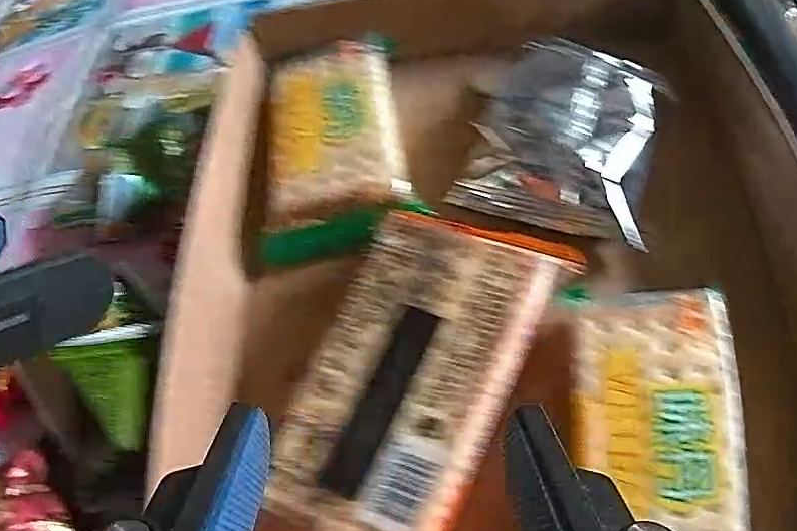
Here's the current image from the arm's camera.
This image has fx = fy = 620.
I'd like to know which is nearer the camera: the orange-ended pack at 413,418 or the green-ended cracker pack at 332,157.
Answer: the orange-ended pack
What width must the gripper clear to close on the green-ended cracker pack at 332,157 in inches?
Answer: around 2.0 inches
Compute the depth of the silver pouch at 563,146 in camera coordinates. [inches]
Answer: around 8.0 inches
What distance is the box at 775,206 from the camera at in inches?
Answer: around 7.4 inches
Estimate, in the real 3D scene, the distance from the box at 775,206 to the green-ended cracker pack at 332,157. [inches]
Answer: around 6.5 inches
